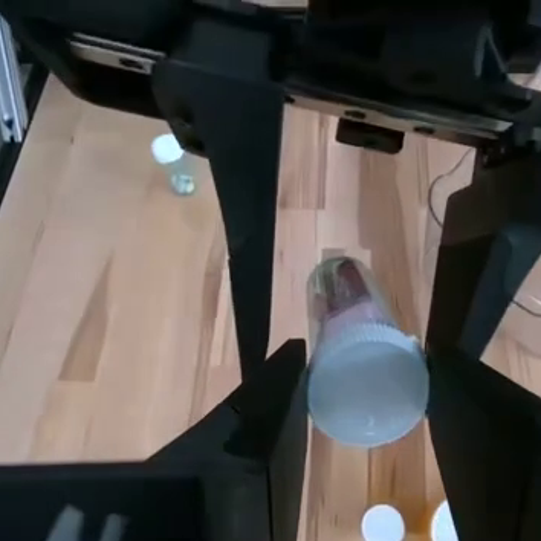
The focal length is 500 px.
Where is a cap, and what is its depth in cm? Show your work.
Pixel: (367, 372)
Opposite edges: (363, 447), (373, 325)
Size in the image = sqrt((373 - 363)^2 + (447 - 325)^2) = 122 px
True size ≈ 2.6 cm
Distance = focal length * true size / size in the image = 500 * 2.6 / 122 = 10.7 cm
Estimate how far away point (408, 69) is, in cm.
11.1
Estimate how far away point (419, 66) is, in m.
0.110
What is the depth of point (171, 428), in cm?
38.6
